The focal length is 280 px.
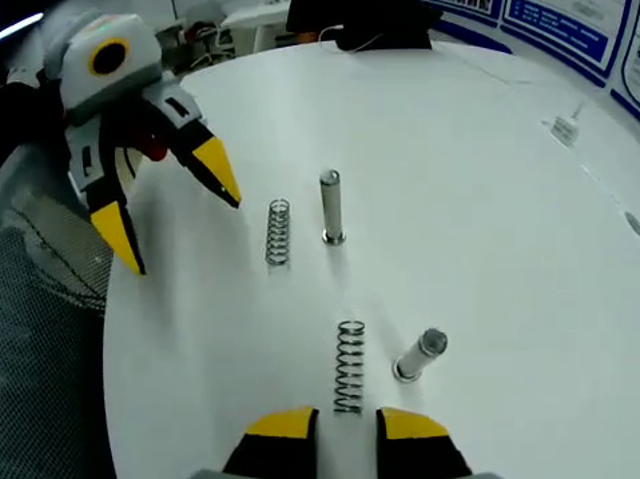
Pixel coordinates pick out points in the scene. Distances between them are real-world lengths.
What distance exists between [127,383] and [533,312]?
0.961 feet

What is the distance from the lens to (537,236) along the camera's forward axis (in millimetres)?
188

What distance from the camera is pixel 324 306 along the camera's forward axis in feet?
0.560

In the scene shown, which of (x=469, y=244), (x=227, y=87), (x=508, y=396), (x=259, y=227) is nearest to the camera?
(x=508, y=396)

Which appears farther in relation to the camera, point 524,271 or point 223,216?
point 223,216

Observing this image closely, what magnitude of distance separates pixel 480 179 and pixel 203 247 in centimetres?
25.0

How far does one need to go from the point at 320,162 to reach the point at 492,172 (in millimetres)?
169

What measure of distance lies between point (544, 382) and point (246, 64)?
0.680m

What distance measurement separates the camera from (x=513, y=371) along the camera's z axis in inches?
5.08

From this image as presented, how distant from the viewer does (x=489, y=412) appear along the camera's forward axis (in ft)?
0.384

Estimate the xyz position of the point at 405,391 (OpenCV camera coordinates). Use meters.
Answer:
(0.046, 0.083, 0.133)

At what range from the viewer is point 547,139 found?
28.7 centimetres

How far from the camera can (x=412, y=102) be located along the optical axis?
0.331 meters

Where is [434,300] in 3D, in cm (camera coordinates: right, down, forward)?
(7.3, 3.8, 16.5)

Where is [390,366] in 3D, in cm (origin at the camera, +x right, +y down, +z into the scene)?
(3.9, 7.1, 14.4)

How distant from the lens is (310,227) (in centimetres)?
21.0

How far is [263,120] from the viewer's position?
0.322m

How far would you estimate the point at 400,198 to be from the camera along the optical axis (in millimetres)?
221

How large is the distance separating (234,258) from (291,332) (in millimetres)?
73

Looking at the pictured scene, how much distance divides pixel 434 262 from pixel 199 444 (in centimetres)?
19.4

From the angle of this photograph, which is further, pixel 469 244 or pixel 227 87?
pixel 227 87

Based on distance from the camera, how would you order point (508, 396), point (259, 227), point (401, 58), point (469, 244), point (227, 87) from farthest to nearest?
point (401, 58), point (227, 87), point (259, 227), point (469, 244), point (508, 396)

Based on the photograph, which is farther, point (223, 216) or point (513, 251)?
point (223, 216)
